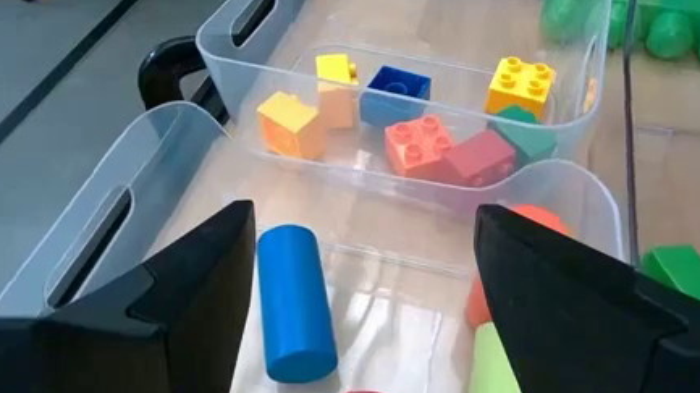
[request] Of the two ends of the x-interval covering the blue block at (291,285) and the yellow block at (521,83), which, right or left, is set by the yellow block at (521,83)?
[reply] right
[request] When swapping the blue block at (291,285) and the yellow block at (521,83), which object travels toward the left of the frame: the yellow block at (521,83) or the blue block at (291,285)?
[reply] the yellow block
